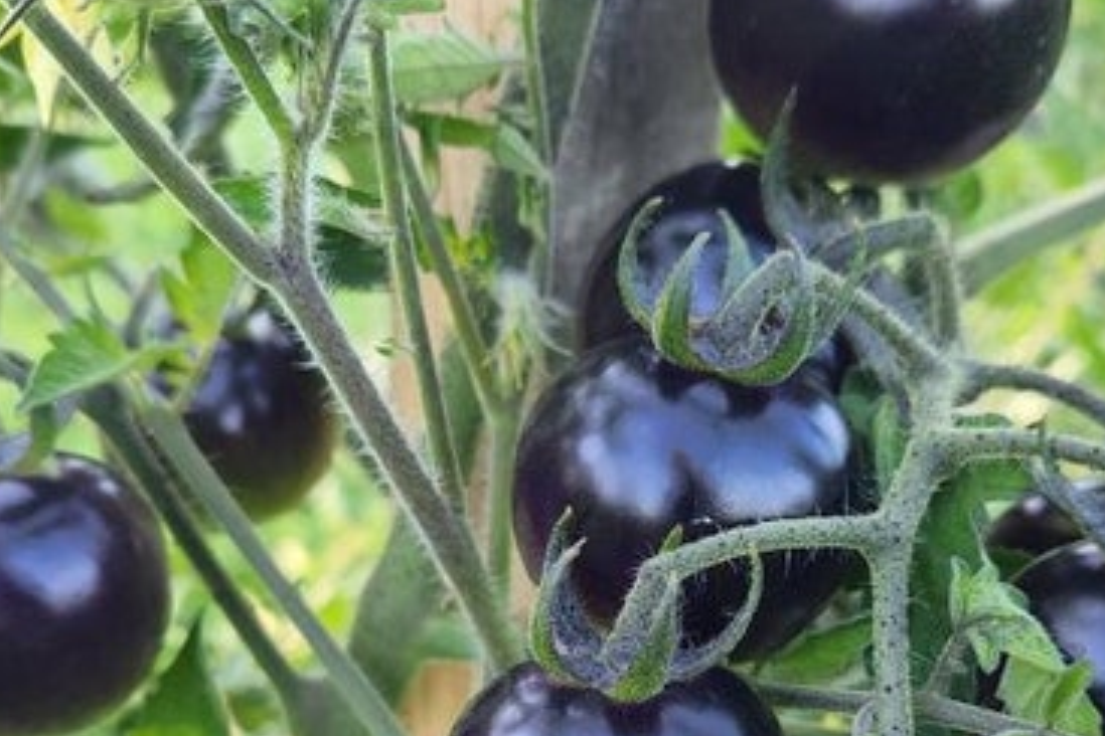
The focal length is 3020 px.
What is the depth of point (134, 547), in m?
0.459
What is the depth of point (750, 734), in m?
0.366
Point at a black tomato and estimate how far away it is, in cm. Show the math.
Location: (889, 7)
Edges: (711, 1), (1067, 16)
Size in the image = √((1067 - 711)² + (16 - 1)²) = 356 px
True size ≈ 5.0 cm
Depth = focal length × true size / size in the image = 3020 × 5.0 / 356 = 42.4 cm
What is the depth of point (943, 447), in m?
0.363
